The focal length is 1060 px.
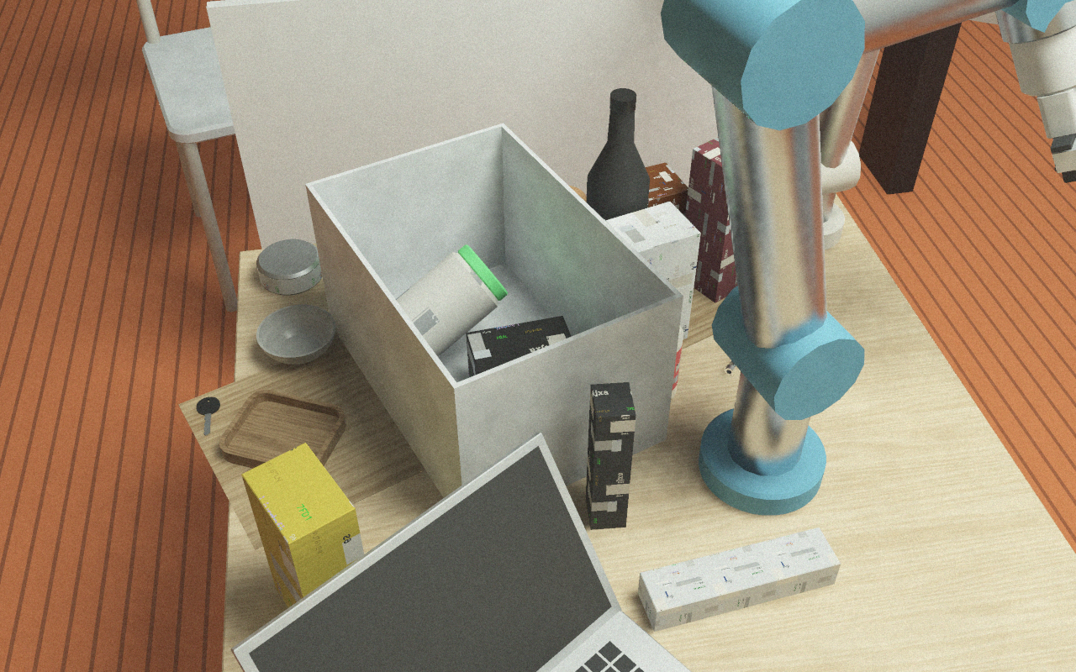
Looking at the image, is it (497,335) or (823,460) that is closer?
(823,460)

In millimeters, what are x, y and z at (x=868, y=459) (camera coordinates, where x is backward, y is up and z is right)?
(-1197, -141, 375)

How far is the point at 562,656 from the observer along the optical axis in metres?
1.001

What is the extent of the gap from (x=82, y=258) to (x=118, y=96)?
74.6 centimetres

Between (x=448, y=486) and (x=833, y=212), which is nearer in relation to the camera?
(x=448, y=486)

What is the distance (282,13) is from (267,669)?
1.042 metres

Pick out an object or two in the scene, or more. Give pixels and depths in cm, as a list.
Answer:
- can (289, 267): 139.7 cm
- box (737, 579): 103.8 cm

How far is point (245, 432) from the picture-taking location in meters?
1.225

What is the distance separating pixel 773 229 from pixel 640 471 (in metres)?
0.395

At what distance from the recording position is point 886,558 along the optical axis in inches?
43.29

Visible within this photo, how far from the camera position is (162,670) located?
1689 millimetres

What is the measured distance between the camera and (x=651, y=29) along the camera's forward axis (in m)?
1.679

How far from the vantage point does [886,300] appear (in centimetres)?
139.8

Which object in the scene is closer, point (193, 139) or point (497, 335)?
point (497, 335)

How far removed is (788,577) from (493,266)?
1.997 ft

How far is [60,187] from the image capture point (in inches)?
105.09

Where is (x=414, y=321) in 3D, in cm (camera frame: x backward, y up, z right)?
(-121.0, 1.7, -14.1)

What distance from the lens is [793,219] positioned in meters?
0.877
